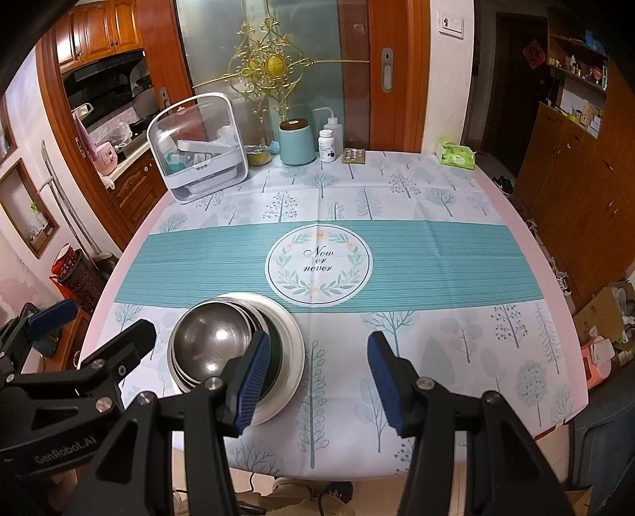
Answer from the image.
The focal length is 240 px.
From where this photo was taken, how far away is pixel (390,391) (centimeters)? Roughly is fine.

8 centimeters from the camera.

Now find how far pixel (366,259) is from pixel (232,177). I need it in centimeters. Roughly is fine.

Just about 47 centimeters.

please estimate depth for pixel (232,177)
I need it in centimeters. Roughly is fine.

It's 65 centimeters away.

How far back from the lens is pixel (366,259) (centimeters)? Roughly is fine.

That's 45 centimeters.

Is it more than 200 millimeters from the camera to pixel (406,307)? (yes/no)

yes

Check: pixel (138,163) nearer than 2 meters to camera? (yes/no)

yes

